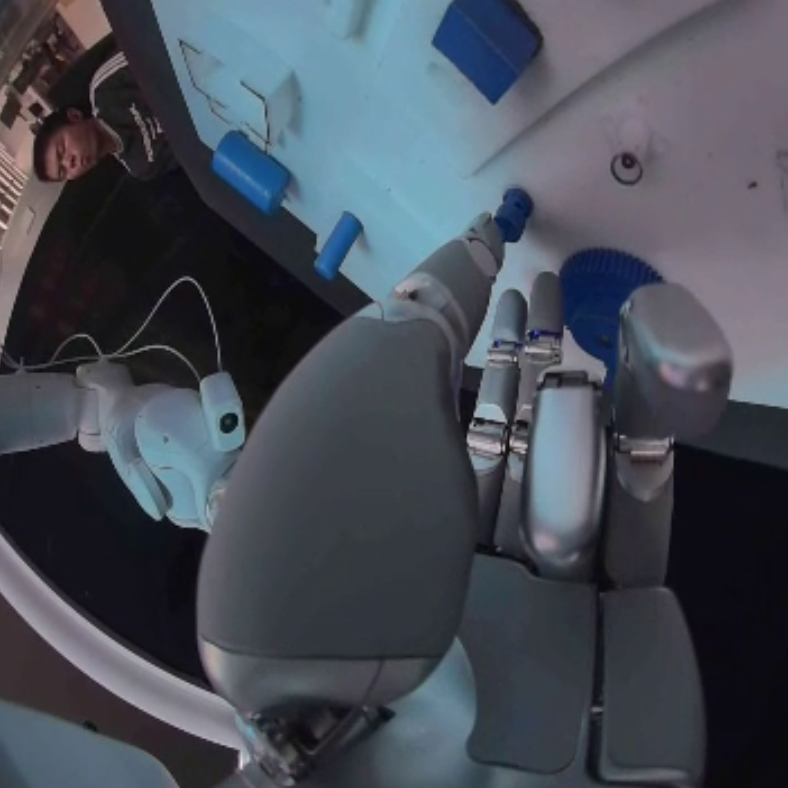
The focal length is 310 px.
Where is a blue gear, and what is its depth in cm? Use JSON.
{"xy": [609, 304], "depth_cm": 11.6}
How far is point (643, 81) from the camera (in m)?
0.056
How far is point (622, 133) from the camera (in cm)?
7.1
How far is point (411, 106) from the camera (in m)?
0.100
